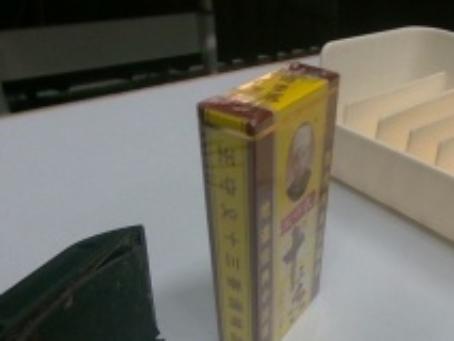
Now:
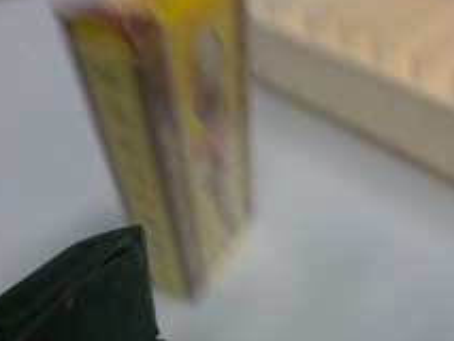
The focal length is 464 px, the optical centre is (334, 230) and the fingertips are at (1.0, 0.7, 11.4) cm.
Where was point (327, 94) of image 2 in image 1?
[394, 192]
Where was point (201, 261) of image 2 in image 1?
[272, 330]
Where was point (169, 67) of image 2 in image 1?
[273, 150]
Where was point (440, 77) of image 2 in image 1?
out of view
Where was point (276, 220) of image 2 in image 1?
[339, 300]
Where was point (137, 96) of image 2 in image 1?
[246, 170]
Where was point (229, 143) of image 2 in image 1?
[309, 222]
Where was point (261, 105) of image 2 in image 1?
[333, 198]
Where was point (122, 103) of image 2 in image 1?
[232, 175]
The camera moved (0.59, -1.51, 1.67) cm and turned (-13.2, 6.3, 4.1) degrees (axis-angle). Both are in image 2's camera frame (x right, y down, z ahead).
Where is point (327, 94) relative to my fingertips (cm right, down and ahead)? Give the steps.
In image 1: (394, 192)
Lens distortion: small
Without the rotation = (394, 192) rotated by (13.2, -6.3, -4.1) degrees = (337, 78)
Disparity in y = 78 − 94 = -16 px
Pixels from centre = 78 − 230 = -152 px
Depth = (focal length × move down − pixels from centre × move ahead) / disparity = (464 × (-1.51) − (-152) × 1.67) / (-16) = (-700.64 − (-253.84)) / (-16) = -446.8 / (-16) = 27.9 cm
Right of the camera = (x − centre x) × depth / focal length = (327 − 334) × 27.9 / 464 = -0.4 cm
Down from the camera = (y − centre y) × depth / focal length = (94 − 230) × 27.9 / 464 = -8.2 cm
From the fingertips = (right, down, depth) − fingertips = (-0.4, -8.2, 27.9) − (1.0, 0.7, 11.4) = (-1.4, -8.9, 16.5) cm
Between the fingers? no
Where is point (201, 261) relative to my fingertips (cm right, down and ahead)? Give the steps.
In image 1: (272, 330)
Lens distortion: small
Without the rotation = (272, 330) rotated by (13.2, -6.3, -4.1) degrees = (225, 228)
Disparity in y = 228 − 261 = -33 px
Pixels from centre = 228 − 230 = -2 px
Depth = (focal length × move down − pixels from centre × move ahead) / disparity = (464 × (-1.51) − (-2) × 1.67) / (-33) = (-700.64 − (-3.34)) / (-33) = -697.3 / (-33) = 21.1 cm
Right of the camera = (x − centre x) × depth / focal length = (201 − 334) × 21.1 / 464 = -6.0 cm
Down from the camera = (y − centre y) × depth / focal length = (261 − 230) × 21.1 / 464 = 1.4 cm
From the fingertips = (right, down, depth) − fingertips = (-6.0, 1.4, 21.1) − (1.0, 0.7, 11.4) = (-7.0, 0.7, 9.7) cm
Between the fingers? no
